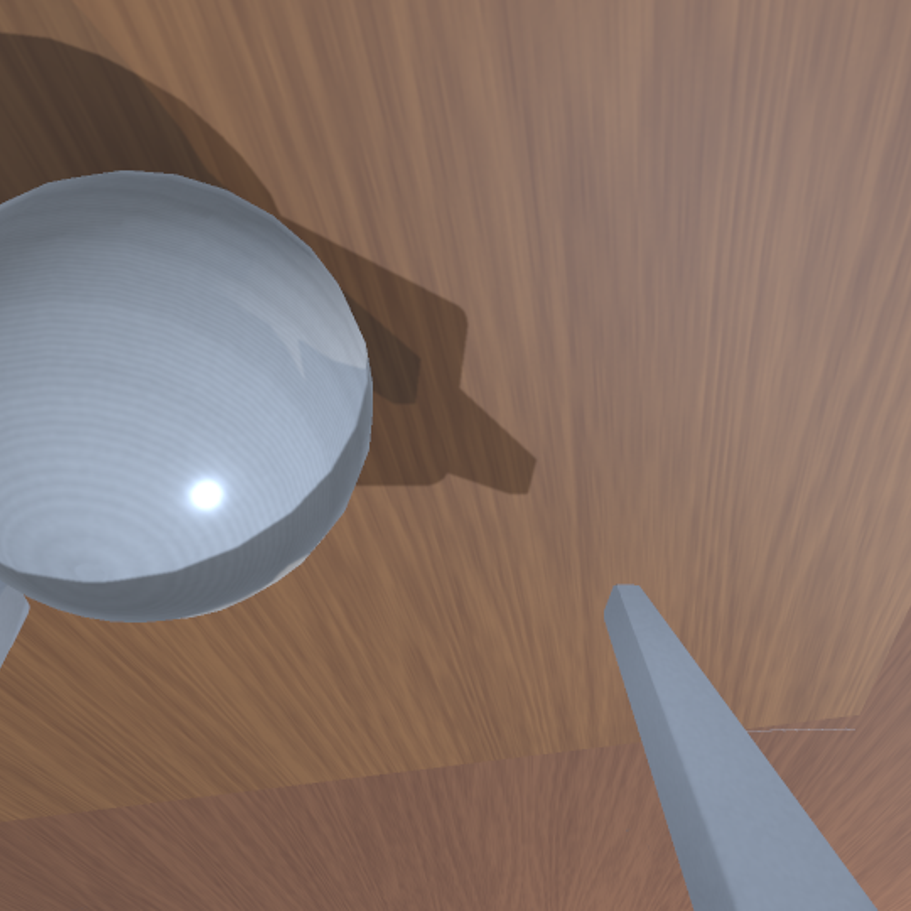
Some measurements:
How far must the end effector move forward until its tips are level with pixel <861, 78>? Give it in mm. Just the number. -> 20
How far must the end effector move forward until its tips are level with pixel <785, 199>? Give it in mm. Just the number. -> 21
How far must the end effector move forward until its tips are level with pixel <776, 420>? Give it in mm. Just the number. -> 22
On which side, left or right, of the fingers is pixel <785, 199>? -> right
Measure the sideways offset of the ball from the jaws. Give it in mm. Just the number. Count right as positive. -> -8
right shift needed to reach pixel <861, 78>? -> yep
